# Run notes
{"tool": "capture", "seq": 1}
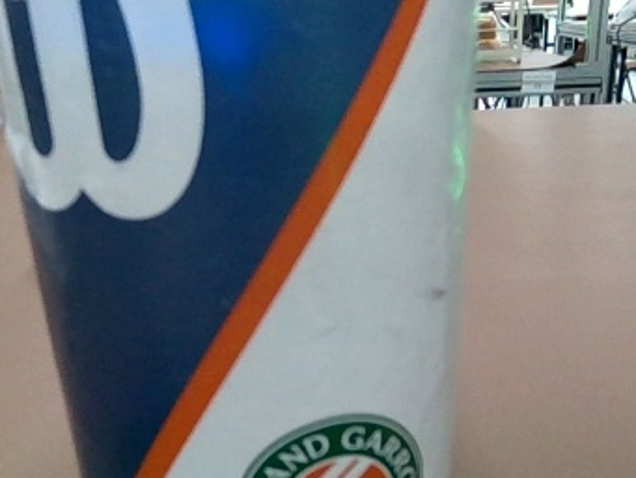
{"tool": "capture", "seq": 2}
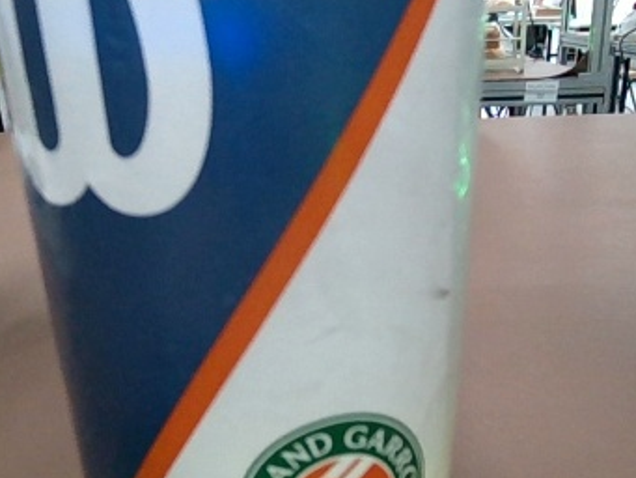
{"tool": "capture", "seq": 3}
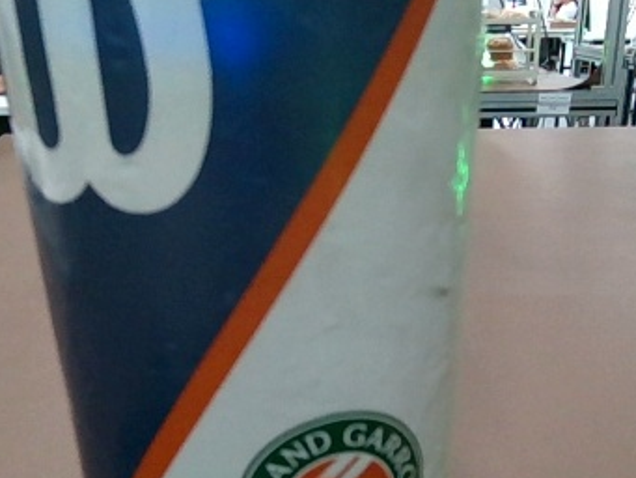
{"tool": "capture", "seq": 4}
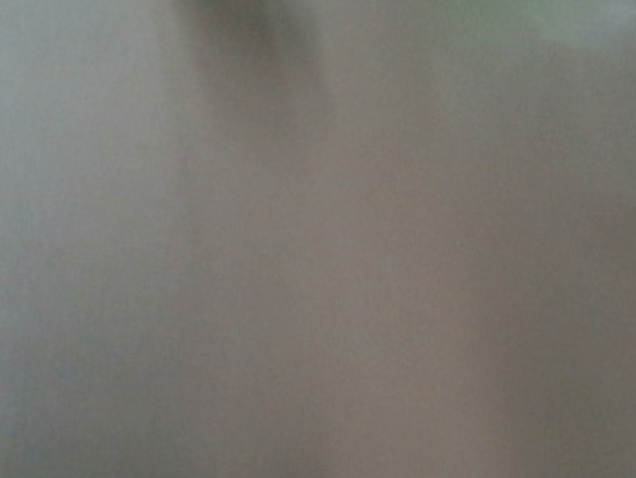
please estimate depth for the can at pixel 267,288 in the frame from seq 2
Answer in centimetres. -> 9.1
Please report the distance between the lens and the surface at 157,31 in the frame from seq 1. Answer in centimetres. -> 7.6
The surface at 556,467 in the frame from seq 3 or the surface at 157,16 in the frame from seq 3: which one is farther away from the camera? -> surface at 556,467 in the frame from seq 3
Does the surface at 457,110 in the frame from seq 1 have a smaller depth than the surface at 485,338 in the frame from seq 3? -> yes
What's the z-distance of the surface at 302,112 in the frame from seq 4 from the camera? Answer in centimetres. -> 44.4
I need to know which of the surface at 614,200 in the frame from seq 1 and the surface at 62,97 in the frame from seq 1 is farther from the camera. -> surface at 614,200 in the frame from seq 1
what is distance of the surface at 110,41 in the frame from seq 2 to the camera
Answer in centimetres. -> 8.4
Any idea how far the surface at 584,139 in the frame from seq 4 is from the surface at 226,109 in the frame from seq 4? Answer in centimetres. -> 29.5
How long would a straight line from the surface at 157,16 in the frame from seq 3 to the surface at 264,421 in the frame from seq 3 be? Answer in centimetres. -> 4.8
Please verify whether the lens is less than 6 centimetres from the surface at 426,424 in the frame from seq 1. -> no
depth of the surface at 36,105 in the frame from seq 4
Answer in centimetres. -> 36.5
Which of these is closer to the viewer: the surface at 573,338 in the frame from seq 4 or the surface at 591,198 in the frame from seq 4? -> surface at 573,338 in the frame from seq 4
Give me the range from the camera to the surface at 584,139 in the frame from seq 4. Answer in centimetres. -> 56.4
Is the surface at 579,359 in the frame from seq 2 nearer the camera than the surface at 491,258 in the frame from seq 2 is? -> yes
